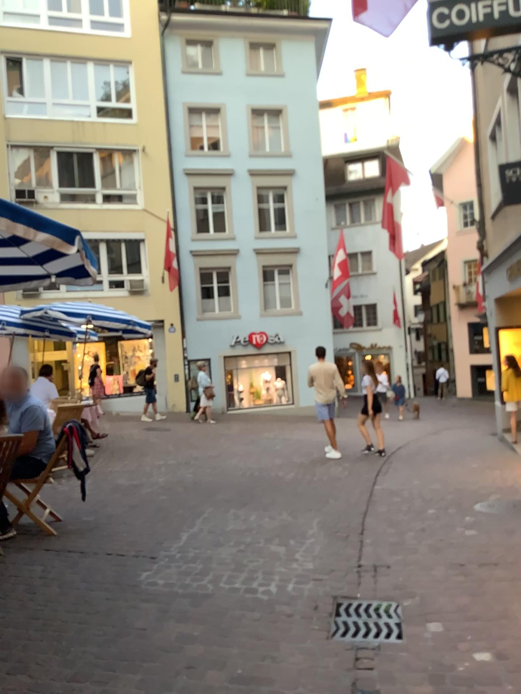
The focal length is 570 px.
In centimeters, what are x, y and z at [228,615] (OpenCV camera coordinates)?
(-17, 149, 309)

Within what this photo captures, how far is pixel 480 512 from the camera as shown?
4637 millimetres

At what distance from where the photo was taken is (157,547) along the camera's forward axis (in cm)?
414

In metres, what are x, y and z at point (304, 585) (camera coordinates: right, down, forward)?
(0.27, 1.50, 3.48)

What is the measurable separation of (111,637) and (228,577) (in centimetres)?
93

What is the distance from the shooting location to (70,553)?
13.2 ft

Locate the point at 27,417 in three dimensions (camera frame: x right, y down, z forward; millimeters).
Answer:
(-1851, 623, 4551)

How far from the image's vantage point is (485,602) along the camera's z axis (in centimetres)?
312

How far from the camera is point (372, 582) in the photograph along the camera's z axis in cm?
350

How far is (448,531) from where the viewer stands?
429 centimetres

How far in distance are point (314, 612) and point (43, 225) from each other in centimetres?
247

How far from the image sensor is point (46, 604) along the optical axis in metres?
3.21

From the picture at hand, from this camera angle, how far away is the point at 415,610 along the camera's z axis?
310cm

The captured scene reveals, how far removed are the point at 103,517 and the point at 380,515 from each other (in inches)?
92.2

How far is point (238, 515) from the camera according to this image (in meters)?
4.89
